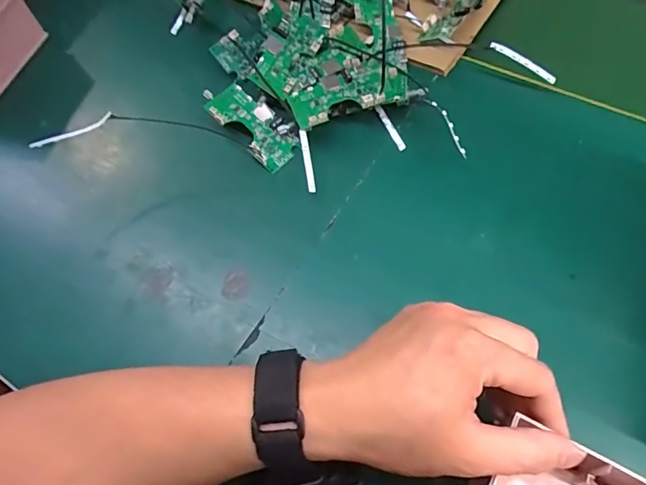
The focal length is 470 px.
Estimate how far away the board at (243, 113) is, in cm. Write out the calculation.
Endpoints: (207, 90), (284, 166)
True span ≈ 9.2 cm
Apparent span = √((284 − 207)² + (166 − 90)²) = 108 px
Distance from the camera = focal length × true span ÷ apparent span = 470 × 9.2 ÷ 108 = 40.0 cm
